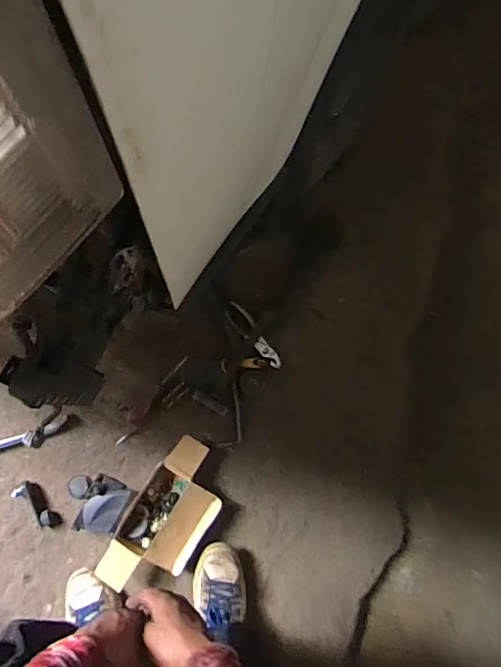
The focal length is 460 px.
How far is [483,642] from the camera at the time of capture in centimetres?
94.7

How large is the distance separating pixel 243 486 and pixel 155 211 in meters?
0.63

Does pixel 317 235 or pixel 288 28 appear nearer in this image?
pixel 288 28

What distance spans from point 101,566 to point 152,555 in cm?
10.0

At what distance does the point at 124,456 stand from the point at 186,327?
1.038ft

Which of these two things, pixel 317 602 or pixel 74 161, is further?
pixel 317 602

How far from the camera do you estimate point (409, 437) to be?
3.631ft

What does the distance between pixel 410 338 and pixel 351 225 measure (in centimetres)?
32.7

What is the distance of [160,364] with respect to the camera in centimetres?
103.1

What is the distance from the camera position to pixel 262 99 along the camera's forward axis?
1.845 ft

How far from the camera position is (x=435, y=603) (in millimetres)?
974

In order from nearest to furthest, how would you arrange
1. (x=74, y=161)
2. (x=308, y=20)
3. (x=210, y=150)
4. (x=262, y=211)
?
(x=74, y=161) → (x=308, y=20) → (x=210, y=150) → (x=262, y=211)

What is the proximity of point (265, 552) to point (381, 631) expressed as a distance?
29.7 centimetres

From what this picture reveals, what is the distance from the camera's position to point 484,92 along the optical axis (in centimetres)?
124.9

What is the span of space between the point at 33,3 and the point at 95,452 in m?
0.95

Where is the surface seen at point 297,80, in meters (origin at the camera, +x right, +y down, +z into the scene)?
(0.057, -0.305, 0.551)

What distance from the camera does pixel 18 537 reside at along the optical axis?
3.156 ft

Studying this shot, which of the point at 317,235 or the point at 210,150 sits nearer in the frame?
the point at 210,150

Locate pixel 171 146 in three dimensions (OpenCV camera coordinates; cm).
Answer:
(-10.2, -24.1, 58.7)

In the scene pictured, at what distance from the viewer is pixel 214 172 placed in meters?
0.61

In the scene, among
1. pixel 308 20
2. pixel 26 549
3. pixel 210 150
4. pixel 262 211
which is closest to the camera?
pixel 308 20

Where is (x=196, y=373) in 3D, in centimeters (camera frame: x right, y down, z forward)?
(-12.1, 9.0, 102.8)

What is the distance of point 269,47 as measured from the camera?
0.53 meters
